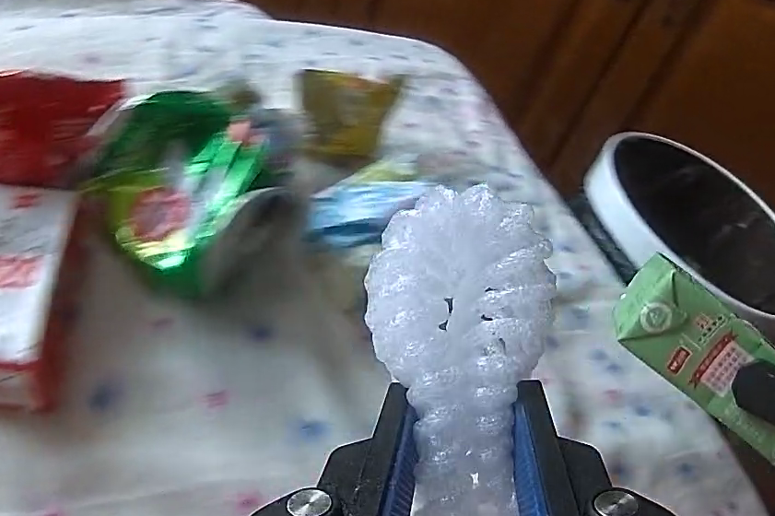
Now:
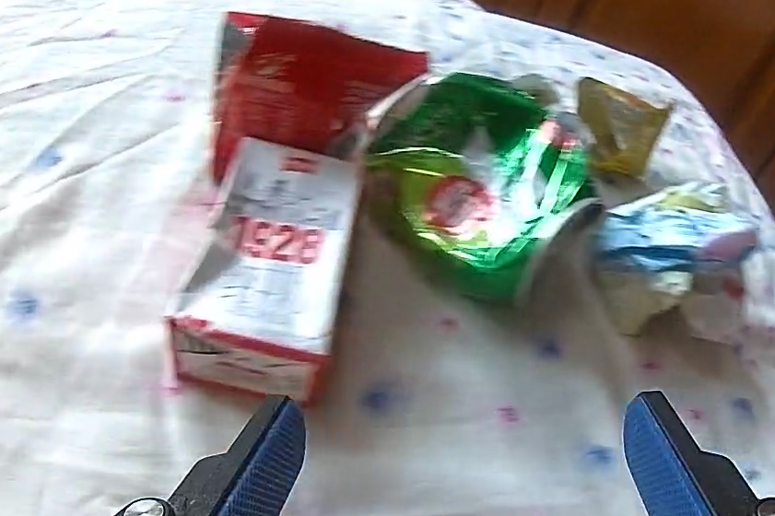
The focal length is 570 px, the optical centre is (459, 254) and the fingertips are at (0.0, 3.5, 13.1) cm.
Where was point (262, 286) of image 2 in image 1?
out of view
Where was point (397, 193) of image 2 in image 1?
[108, 211]
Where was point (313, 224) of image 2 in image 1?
[36, 251]
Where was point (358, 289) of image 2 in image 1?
[84, 302]
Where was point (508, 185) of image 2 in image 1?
[200, 189]
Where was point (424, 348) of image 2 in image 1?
[140, 347]
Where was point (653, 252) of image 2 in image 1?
[346, 229]
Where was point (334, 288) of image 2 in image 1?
[44, 305]
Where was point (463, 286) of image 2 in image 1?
[169, 286]
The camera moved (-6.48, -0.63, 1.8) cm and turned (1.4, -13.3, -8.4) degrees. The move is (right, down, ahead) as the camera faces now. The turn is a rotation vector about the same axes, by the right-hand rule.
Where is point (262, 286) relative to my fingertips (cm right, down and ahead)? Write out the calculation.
Same point in image 1: out of view, so can't triangulate
Estimated depth ≈ 15.5 cm
Right of the camera ≈ -5.6 cm
Down from the camera ≈ 0.9 cm
Offset = (right, down, depth) − fingertips = (-5.6, 0.9, 15.5) − (0.0, 3.5, 13.1) = (-5.6, -2.6, 2.4) cm
Between the fingers? no
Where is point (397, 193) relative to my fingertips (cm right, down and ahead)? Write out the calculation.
Same point in image 1: (108, 211)
Lens distortion: too large to triangulate
Estimated depth ≈ 20.7 cm
Right of the camera = (x − centre x) × depth / focal length = (397 − 459) × 20.7 / 570 = -2.3 cm
Down from the camera = (y − centre y) × depth / focal length = (193 − 254) × 20.7 / 570 = -2.2 cm
Offset = (right, down, depth) − fingertips = (-2.3, -2.2, 20.7) − (0.0, 3.5, 13.1) = (-2.3, -5.7, 7.6) cm
Between the fingers? no
